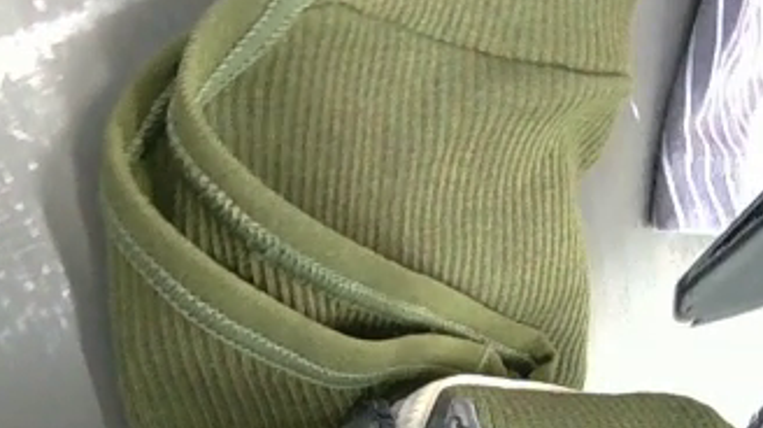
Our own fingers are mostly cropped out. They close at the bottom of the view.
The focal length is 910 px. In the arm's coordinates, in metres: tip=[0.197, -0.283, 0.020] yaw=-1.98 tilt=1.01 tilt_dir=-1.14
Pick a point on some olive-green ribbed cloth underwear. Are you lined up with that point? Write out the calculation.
Olive-green ribbed cloth underwear: at (340, 175)
Going straight down, the gripper lands at: (359, 404)
Offset right in the picture ≈ -0.013 m
Offset up in the picture ≈ 0.040 m
Picture right, in the arm's axes = (cos(yaw), sin(yaw)) = (cos(-1.98), sin(-1.98)) = (-0.398, -0.917)
Picture up, in the arm's axes = (-sin(yaw), cos(yaw)) = (0.917, -0.398)
Move = offset right × picture right + offset up × picture up = -0.013 × (-0.398, -0.917) + 0.040 × (0.917, -0.398) = (0.042, -0.004) m
Target = tip + move = (0.197, -0.283) + (0.042, -0.004) = (0.239, -0.287) m
Length of the move = √(0.042² + (-0.004)²) = 0.042 m
Lined up (within 0.02 m)? 0.042 ≥ 0.02, so no
